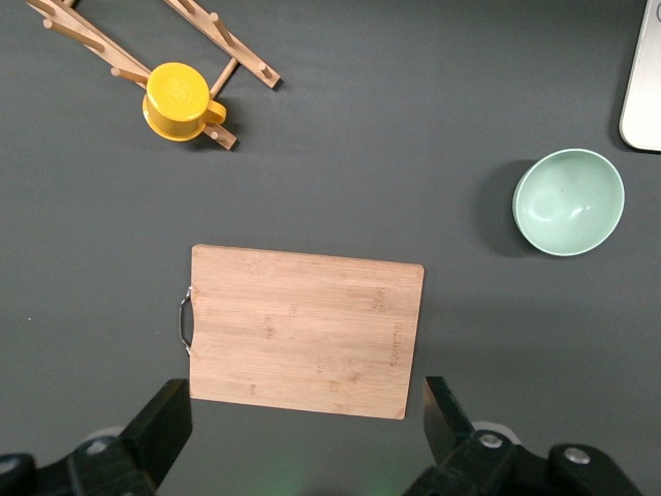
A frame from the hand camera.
Can you tell how far the surface at (x=559, y=231) is from the camera in mm? approximately 542 millimetres
Does the camera see the surface at (x=191, y=445) at a greater distance than the surface at (x=202, y=39)? Reply YES or NO. YES
How far apart, point to point, are the surface at (x=191, y=445) and the surface at (x=607, y=22) in mm? approximately 849 millimetres
Of the surface at (x=563, y=407) and the surface at (x=607, y=22), which one is farther from the camera? the surface at (x=563, y=407)
Tell me the distance between the camera and the surface at (x=242, y=257). Measure in mm. approximately 571 millimetres
Please estimate how far the surface at (x=368, y=397) lies from the surface at (x=202, y=39). Measure in mm. approximately 555 millimetres
Can you measure the surface at (x=559, y=231) to the surface at (x=242, y=257) in mm? approximately 440 millimetres
